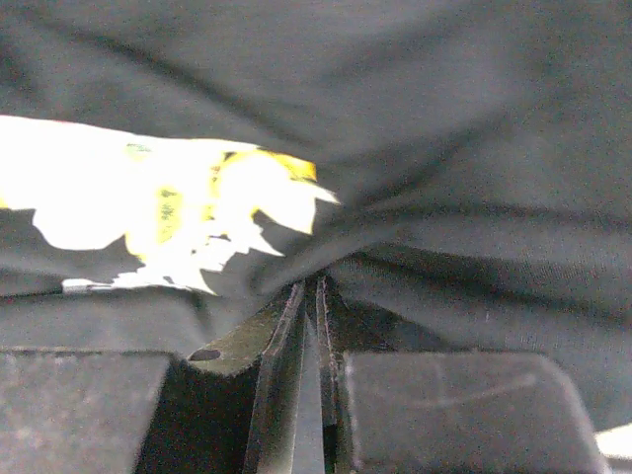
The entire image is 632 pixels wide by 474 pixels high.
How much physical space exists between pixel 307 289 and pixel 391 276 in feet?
0.104

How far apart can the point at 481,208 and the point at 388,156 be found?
0.035 m

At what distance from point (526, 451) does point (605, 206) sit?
118 mm

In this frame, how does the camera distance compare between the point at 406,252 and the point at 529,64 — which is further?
the point at 406,252

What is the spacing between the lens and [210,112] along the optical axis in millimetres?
125

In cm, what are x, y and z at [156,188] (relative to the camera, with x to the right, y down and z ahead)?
(-5.9, -1.6, 13.6)

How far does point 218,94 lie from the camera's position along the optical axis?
12.2 cm

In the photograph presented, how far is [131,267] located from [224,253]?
3.9cm

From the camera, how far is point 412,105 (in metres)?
0.117

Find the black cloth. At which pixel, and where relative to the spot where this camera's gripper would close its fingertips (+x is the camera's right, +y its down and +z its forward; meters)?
(444, 118), offset (0.042, -0.054, -0.032)

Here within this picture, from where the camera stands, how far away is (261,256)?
0.461 feet

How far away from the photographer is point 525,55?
11.1cm

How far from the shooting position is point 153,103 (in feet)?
0.411

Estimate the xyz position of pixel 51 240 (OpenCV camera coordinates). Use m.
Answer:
(-0.103, 0.002, 0.146)

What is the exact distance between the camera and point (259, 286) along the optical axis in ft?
0.475

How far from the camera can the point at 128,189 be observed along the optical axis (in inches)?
5.35

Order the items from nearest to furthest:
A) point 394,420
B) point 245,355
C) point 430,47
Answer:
point 394,420, point 245,355, point 430,47
